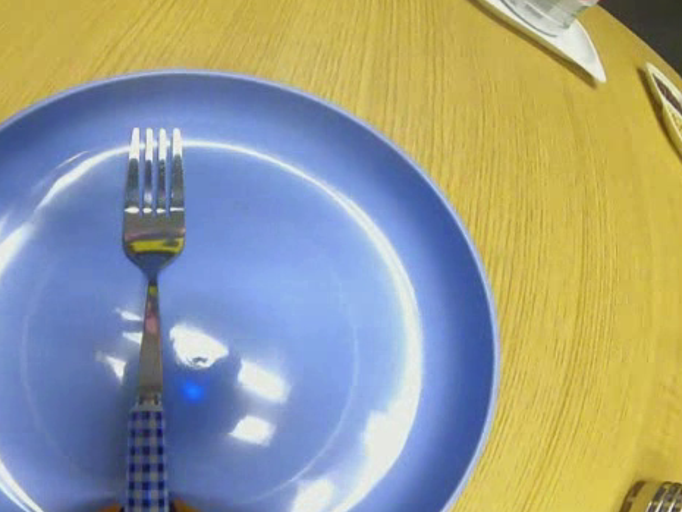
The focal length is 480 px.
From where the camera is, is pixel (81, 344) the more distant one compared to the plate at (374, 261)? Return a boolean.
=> False
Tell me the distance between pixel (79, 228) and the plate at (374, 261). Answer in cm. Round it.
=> 11cm
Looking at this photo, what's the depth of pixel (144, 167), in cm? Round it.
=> 16cm
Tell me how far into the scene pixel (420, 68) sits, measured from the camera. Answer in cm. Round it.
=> 25cm
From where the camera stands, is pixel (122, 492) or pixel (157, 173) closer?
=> Pixel (122, 492)
